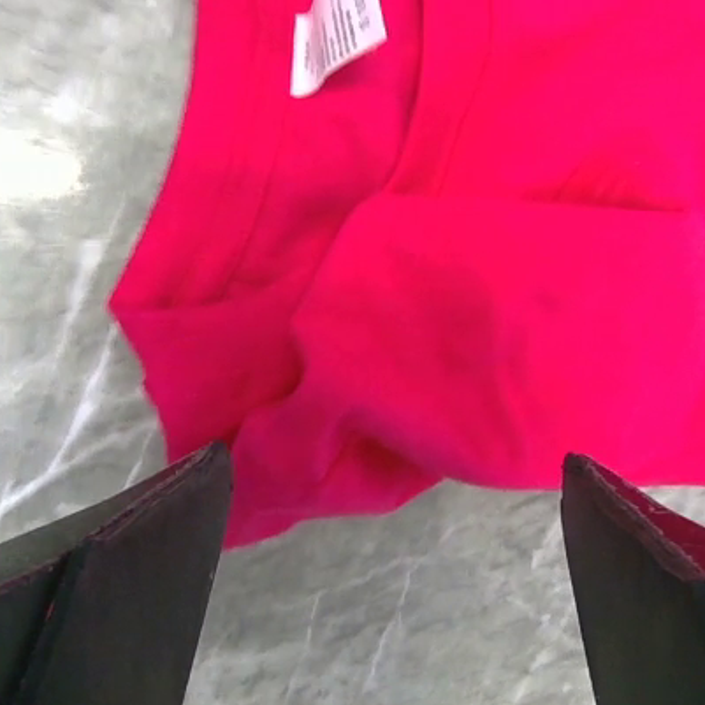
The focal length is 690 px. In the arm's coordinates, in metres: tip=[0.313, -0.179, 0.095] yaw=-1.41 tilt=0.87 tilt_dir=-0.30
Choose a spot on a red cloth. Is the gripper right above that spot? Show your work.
Red cloth: at (640, 213)
Going straight down, the gripper lands at: (334, 435)
Error right in the image ≈ 0.096 m
Error up in the image ≈ 0.062 m
Image right, in the arm's axes = (cos(yaw), sin(yaw)) = (cos(-1.41), sin(-1.41)) = (0.160, -0.987)
Image up, in the arm's axes = (-sin(yaw), cos(yaw)) = (0.987, 0.160)
Move = error right × image right + error up × image up = 0.096 × (0.160, -0.987) + 0.062 × (0.987, 0.160) = (0.077, -0.085) m
Goal = tip + move = (0.313, -0.179) + (0.077, -0.085) = (0.390, -0.264) m
Distance to move = √(0.077² + (-0.085)²) = 0.115 m
Lined up (within 0.02 m)? 0.115 ≥ 0.02, so no
